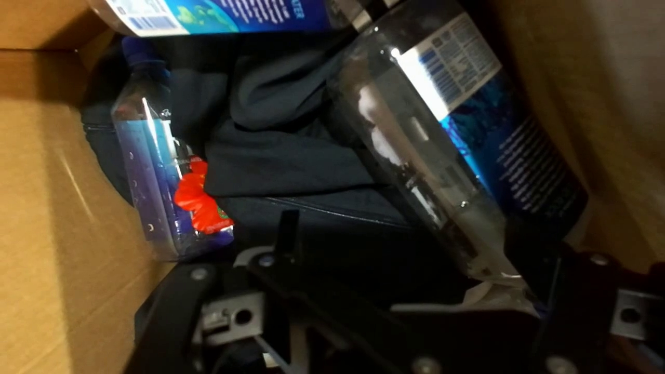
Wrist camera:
**In image coordinates, is the blue-capped bottle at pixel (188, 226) located right or left of the white barcode label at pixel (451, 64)?**
left

**With the gripper fingers opening to 57 mm, is the white barcode label too wide to fit between them?**
no

**From the blue-capped bottle, is the white barcode label down or up in the frame?**
up

**Tell me whether the red flower needs to go down or up in the image to reach the white barcode label.**
up

**Camera-relative depth: does the red flower move closer or farther to get to the white barcode label?**
closer

**To put the white barcode label where the red flower is, should it go right or left in the photo?**
left

